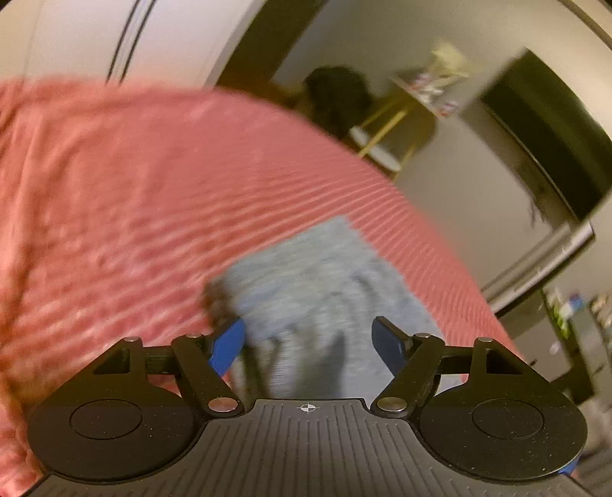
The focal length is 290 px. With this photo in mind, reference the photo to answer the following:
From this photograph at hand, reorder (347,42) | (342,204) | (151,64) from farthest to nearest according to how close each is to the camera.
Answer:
(347,42) > (151,64) > (342,204)

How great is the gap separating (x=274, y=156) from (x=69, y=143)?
259mm

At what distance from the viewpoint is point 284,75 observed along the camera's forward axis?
7.074ft

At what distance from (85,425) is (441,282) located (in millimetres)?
478

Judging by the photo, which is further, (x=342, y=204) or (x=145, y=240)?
(x=342, y=204)

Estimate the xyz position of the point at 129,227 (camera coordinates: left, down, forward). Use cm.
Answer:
(12.6, -1.8, 18.4)

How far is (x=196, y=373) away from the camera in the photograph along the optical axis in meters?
0.074

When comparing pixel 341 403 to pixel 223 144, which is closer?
pixel 341 403

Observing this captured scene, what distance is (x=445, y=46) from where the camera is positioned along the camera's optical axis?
1.181 meters

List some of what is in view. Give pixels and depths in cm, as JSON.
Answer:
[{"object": "bedspread", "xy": [134, 190], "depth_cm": 20.4}, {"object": "pants", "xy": [317, 283], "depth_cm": 19.8}]

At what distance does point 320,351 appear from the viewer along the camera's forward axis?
18.3cm

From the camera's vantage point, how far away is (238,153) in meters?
0.328

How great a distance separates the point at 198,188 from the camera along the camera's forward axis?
0.253 meters

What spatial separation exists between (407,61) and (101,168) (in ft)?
6.717

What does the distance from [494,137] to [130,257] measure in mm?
1940

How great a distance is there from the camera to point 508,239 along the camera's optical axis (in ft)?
4.981

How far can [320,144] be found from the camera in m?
0.497

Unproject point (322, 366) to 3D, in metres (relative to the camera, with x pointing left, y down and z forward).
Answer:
(-0.013, 0.075, 0.178)
